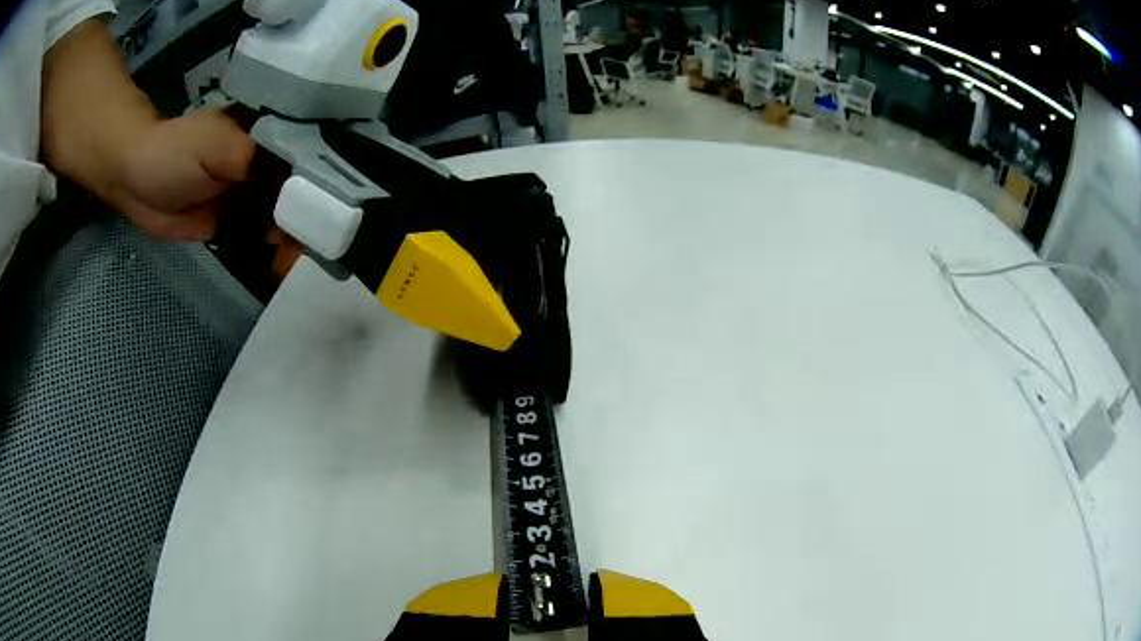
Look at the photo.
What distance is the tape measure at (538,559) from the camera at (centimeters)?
11.3 cm

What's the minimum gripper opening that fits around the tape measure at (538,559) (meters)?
0.022 m

